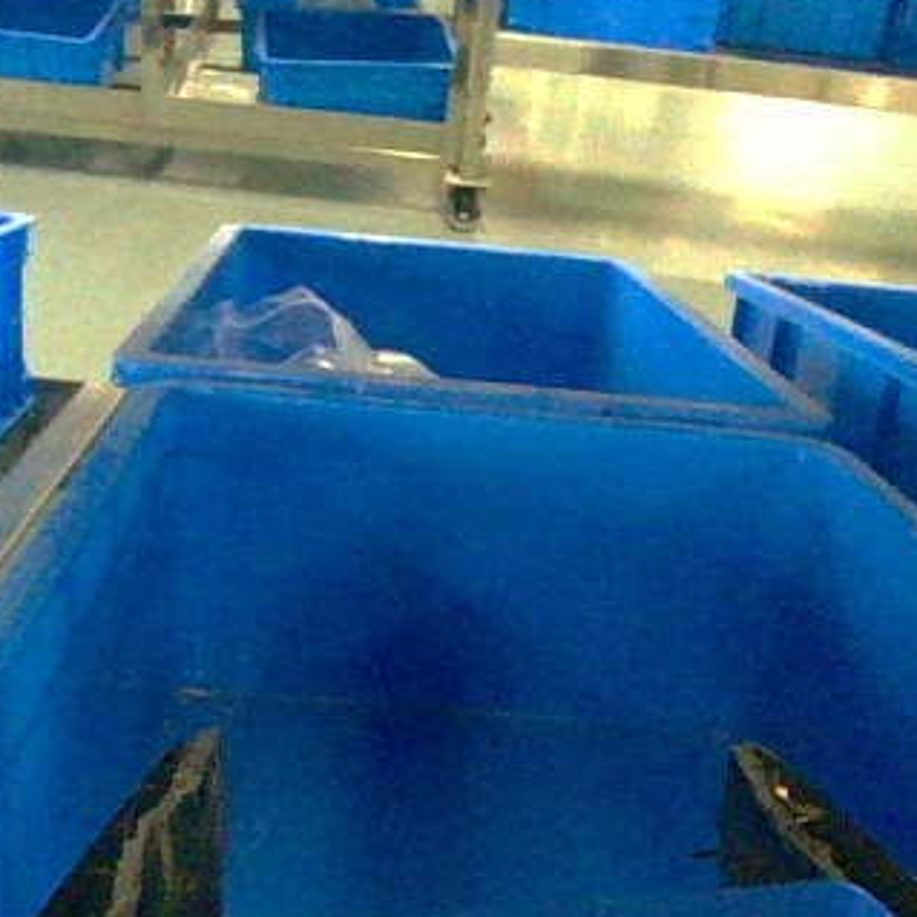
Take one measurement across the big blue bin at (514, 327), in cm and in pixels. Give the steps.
Physical span ≈ 34.6 cm
Edges: (160, 303), (733, 343)
Span in the image = √((733 - 160)² + (343 - 303)²) = 574 px
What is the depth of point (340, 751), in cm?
53.3
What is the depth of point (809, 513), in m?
0.52
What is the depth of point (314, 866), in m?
0.47
